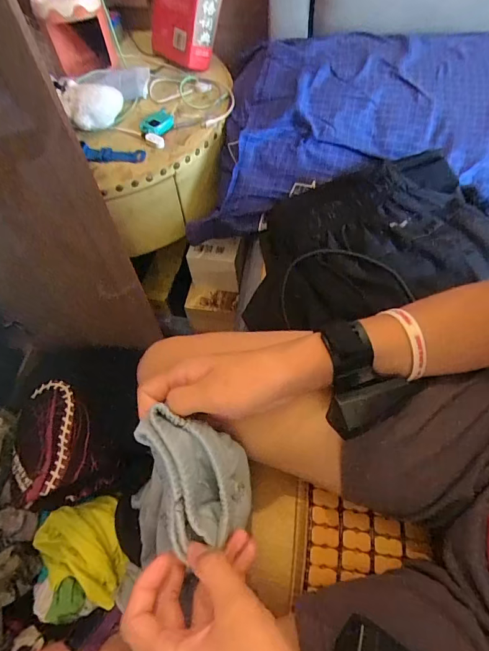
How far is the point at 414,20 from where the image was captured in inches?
31.21

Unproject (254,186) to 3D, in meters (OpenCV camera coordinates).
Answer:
(0.016, -0.214, 0.597)

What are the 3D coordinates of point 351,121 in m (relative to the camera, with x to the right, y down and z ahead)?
(0.161, -0.307, 0.582)

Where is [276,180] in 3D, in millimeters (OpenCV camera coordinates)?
(49, -221, 588)

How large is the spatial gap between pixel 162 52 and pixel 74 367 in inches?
29.95

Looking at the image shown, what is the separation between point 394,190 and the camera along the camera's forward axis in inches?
19.87

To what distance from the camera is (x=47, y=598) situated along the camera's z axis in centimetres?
66.0

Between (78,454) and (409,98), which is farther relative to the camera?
(78,454)

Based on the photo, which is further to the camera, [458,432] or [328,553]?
[328,553]

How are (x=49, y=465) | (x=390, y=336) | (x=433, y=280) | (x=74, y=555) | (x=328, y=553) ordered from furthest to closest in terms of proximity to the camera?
(x=49, y=465) > (x=74, y=555) > (x=433, y=280) > (x=328, y=553) > (x=390, y=336)

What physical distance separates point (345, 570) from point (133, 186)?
1.800ft

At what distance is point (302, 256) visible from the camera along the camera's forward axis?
1.579 feet

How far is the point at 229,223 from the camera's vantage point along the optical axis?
0.624 metres

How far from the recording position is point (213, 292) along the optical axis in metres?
0.813

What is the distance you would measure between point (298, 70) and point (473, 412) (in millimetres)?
564

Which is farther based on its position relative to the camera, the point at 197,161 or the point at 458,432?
the point at 197,161

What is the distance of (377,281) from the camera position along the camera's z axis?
0.467 metres

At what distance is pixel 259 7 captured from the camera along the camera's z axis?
0.800 meters

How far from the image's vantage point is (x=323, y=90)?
59.9cm

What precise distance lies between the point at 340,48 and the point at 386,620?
30.93 inches

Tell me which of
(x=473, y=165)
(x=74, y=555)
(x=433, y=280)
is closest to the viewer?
(x=433, y=280)

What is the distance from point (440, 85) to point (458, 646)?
0.701m

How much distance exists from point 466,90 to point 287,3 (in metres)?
0.366
